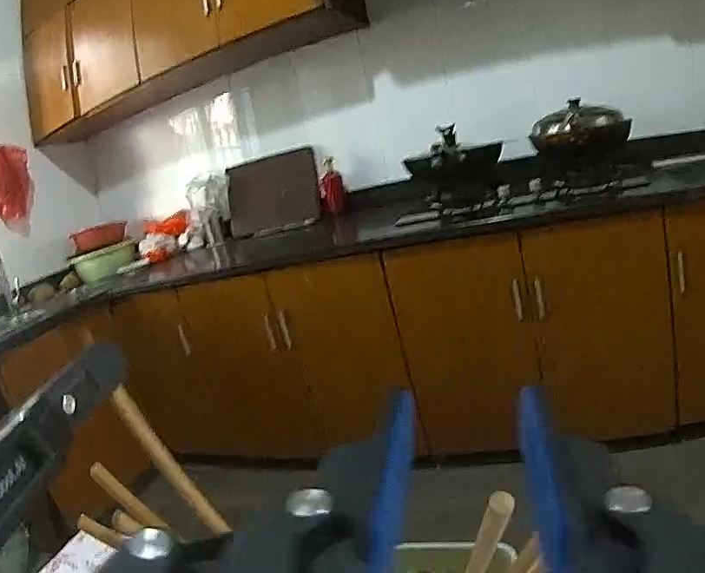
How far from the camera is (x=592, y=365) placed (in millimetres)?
1334

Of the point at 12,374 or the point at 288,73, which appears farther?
the point at 288,73

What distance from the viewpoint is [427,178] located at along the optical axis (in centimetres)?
156.0

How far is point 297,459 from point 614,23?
1.896 metres

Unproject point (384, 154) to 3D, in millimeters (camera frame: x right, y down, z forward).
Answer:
(110, -492, 1962)

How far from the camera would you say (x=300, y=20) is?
5.278 ft

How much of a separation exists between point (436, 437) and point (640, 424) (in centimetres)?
61.6

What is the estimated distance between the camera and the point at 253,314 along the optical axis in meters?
1.673

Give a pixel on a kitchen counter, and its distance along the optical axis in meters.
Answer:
(644, 192), 1.178 meters

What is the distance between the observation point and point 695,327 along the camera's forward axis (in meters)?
1.200

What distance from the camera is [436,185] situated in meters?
1.566

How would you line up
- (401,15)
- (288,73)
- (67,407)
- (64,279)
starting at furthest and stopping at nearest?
(64,279), (288,73), (401,15), (67,407)

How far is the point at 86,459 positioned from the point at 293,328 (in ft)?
3.071

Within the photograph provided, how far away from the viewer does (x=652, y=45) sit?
58.67 inches

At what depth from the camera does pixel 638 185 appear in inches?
49.62

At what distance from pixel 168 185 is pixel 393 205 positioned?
1.154 metres

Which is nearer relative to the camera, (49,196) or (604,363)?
(604,363)

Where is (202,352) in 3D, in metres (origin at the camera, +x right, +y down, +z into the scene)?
(-0.527, 0.228, 1.804)
